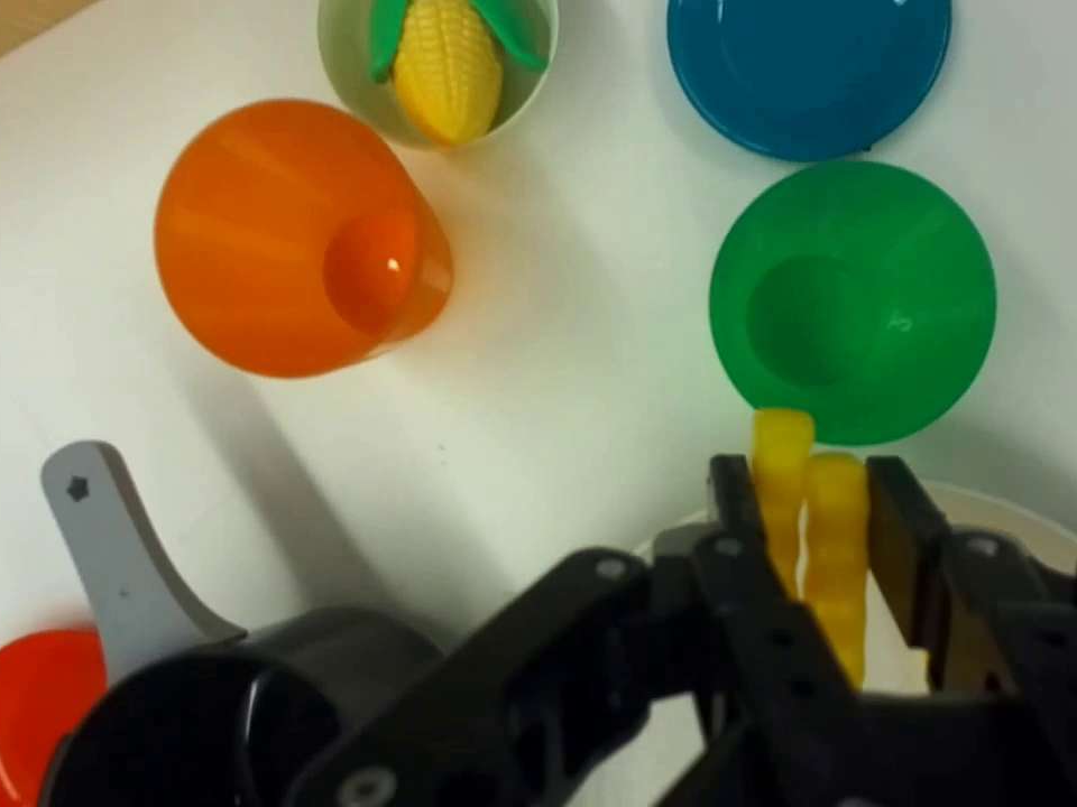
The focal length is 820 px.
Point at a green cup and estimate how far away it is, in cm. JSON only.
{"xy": [854, 284], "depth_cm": 27.5}
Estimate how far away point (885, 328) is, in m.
0.275
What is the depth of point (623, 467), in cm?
30.3
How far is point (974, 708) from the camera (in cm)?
9.5
